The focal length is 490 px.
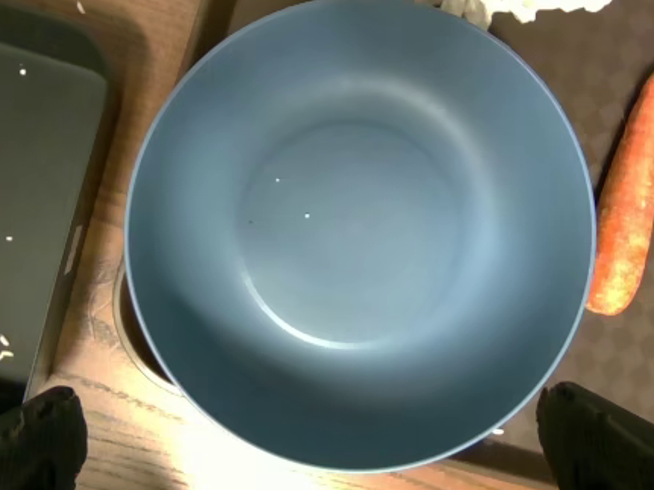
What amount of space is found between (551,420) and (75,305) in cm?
22.2

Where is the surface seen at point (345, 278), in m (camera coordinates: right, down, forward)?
(0.009, 0.017, 0.253)

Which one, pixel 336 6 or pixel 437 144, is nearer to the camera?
pixel 336 6

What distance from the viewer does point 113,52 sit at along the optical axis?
0.771ft

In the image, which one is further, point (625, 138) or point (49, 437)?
point (625, 138)

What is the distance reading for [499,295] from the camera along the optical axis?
24.7 centimetres

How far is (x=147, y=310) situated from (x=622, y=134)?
25.3 centimetres

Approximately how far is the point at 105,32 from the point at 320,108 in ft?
0.367

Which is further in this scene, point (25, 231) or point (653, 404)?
point (653, 404)

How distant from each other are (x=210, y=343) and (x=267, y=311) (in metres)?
0.034

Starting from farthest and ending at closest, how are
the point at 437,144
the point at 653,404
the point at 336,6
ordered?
the point at 653,404 → the point at 437,144 → the point at 336,6

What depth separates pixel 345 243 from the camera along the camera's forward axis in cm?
25.2

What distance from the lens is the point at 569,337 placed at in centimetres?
21.5

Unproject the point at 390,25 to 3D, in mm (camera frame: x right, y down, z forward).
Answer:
(28, -96, 213)

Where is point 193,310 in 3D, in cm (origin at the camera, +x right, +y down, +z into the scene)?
(-6.2, 3.0, 22.8)

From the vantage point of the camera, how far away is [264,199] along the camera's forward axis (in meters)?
0.244

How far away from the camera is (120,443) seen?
0.814ft

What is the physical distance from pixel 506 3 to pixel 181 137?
17.5 centimetres

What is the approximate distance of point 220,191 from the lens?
23.4cm

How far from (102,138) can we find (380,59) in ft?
0.450

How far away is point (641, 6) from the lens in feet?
0.881

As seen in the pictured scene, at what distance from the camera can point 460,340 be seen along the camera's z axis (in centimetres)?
25.0

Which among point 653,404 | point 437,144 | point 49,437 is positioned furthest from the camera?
point 653,404
